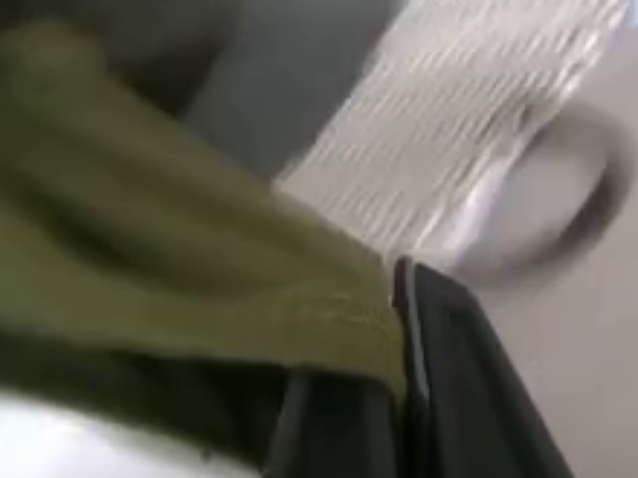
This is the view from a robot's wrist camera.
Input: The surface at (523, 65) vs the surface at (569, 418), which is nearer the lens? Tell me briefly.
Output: Going with the surface at (523, 65).
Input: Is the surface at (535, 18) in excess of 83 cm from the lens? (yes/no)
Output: No.
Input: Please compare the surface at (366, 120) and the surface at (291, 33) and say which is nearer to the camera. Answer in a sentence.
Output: The surface at (366, 120) sits closer.
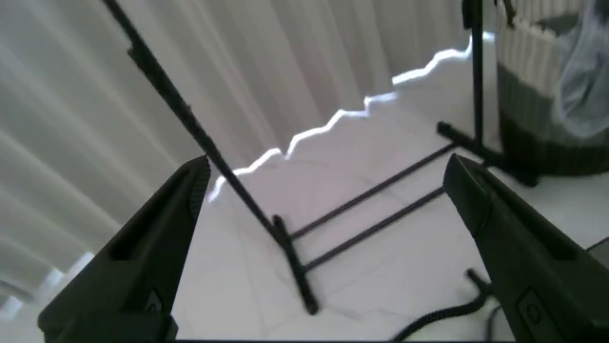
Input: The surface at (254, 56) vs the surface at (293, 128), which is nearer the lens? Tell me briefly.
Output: Going with the surface at (254, 56).
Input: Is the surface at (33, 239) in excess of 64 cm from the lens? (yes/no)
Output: Yes.
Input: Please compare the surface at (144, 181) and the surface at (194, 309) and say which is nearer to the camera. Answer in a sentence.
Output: The surface at (194, 309) sits closer.
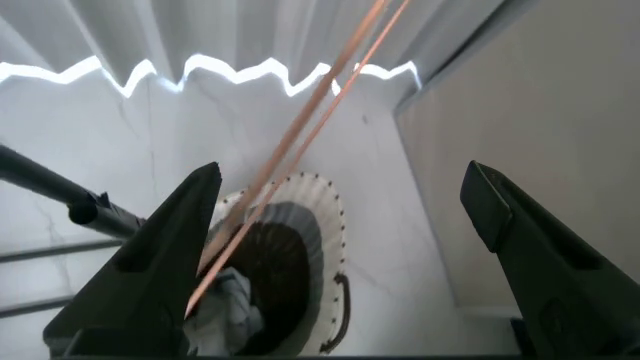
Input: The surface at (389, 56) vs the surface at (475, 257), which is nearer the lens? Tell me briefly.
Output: Going with the surface at (475, 257).
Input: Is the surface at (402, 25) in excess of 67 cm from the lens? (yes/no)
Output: Yes.
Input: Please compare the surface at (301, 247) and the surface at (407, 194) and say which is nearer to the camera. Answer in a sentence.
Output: The surface at (301, 247) sits closer.
